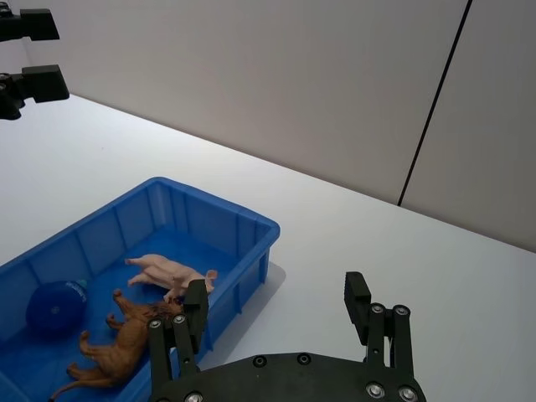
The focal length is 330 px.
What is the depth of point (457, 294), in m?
0.37
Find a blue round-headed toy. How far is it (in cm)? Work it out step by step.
Pixel: (56, 306)
Endpoints: (55, 282), (57, 336)
Span in pixels = sqrt((57 - 55)**2 + (336 - 282)**2) = 54 px
True span ~ 5.0 cm
Depth = focal length * true span / span in pixels = 330 * 5.0 / 54 = 30.6 cm
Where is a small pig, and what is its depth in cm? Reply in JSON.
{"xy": [161, 271], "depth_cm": 33.6}
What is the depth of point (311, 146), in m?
0.54
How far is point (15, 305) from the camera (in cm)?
28.7
